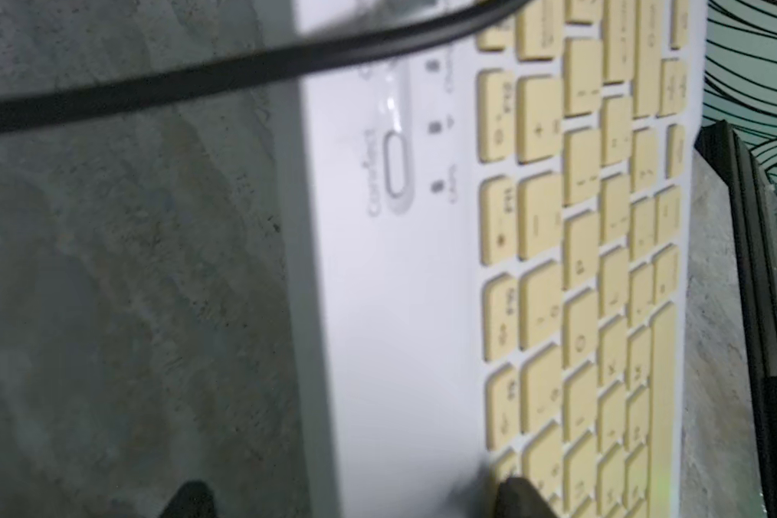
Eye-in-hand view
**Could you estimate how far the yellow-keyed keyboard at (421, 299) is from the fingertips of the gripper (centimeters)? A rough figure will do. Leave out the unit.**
5

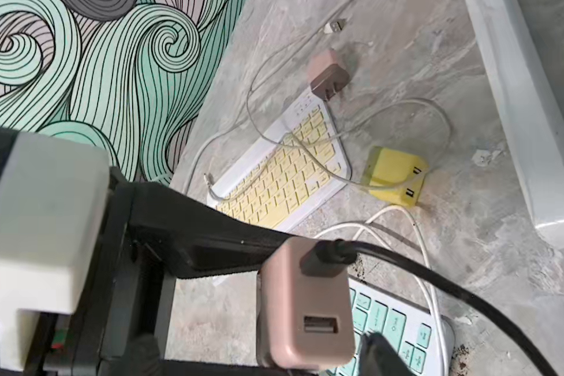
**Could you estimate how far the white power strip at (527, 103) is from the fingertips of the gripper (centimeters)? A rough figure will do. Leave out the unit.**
25

